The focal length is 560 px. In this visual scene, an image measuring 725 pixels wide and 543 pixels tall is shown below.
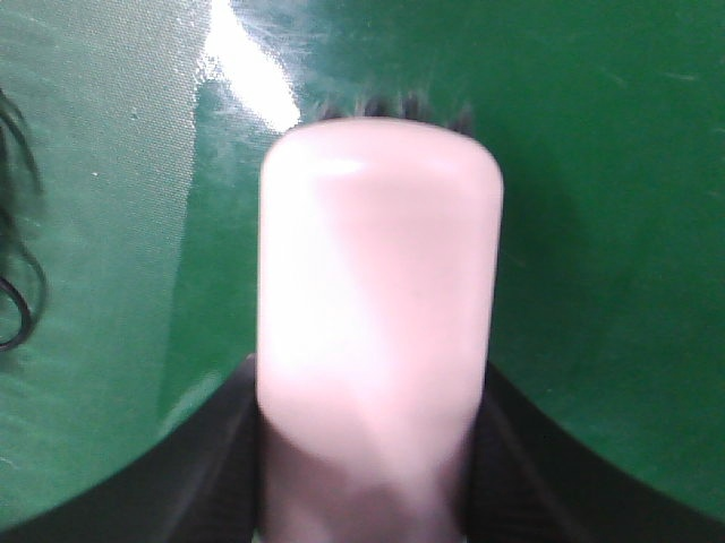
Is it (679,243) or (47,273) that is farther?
(47,273)

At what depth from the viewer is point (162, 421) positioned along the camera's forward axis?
256 millimetres

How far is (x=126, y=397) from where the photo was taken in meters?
0.26

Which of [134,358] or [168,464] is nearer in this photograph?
[168,464]

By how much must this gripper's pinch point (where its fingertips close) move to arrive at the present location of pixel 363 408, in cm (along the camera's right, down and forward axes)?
(0.0, -0.3, -2.3)

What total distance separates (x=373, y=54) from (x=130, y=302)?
0.472ft

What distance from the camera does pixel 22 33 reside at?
0.704 ft

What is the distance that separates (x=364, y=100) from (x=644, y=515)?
0.17 meters

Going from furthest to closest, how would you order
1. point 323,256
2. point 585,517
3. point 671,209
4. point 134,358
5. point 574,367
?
1. point 134,358
2. point 574,367
3. point 671,209
4. point 323,256
5. point 585,517

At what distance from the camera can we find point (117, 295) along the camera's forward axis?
24.1 cm

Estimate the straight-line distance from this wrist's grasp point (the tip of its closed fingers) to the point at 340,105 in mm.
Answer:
125

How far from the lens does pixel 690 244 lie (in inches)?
8.29

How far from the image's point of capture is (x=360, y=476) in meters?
0.10

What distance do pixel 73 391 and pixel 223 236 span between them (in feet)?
0.35

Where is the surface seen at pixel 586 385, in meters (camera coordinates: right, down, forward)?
(0.090, 0.053, 0.230)

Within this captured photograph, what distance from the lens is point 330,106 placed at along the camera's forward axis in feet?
0.69

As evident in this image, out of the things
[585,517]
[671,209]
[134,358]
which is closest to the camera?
[585,517]

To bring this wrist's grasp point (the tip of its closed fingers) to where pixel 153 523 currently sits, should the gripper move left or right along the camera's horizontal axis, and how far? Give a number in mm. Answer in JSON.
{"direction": "left", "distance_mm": 25}

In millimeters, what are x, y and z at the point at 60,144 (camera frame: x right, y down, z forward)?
(-121, -44, 225)

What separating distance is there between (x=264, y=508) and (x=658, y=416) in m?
0.19

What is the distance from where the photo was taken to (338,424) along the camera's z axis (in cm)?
8.7

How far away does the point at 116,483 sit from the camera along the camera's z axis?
83mm

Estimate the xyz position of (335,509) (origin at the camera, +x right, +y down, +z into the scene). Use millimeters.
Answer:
(-5, 45, 98)

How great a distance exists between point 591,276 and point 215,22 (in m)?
0.17

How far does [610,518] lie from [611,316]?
171 mm

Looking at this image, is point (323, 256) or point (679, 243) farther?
point (679, 243)

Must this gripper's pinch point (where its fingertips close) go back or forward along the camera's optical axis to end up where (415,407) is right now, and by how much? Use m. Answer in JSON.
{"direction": "back", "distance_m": 0.025}
